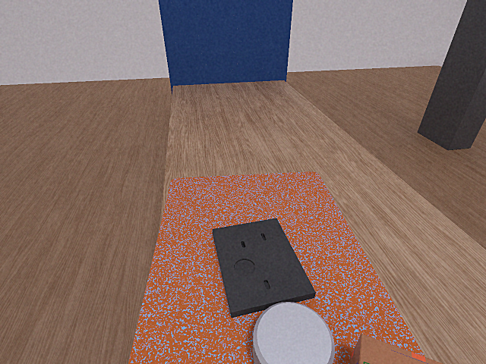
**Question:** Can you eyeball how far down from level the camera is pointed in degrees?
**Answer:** 34°

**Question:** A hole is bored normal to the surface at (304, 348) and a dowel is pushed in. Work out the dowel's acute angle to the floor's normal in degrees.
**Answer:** 0°

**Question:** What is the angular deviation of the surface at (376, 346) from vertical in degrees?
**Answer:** 90°

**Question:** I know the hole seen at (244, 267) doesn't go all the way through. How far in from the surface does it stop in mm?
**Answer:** 3 mm

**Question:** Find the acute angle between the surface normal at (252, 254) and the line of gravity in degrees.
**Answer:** 0°

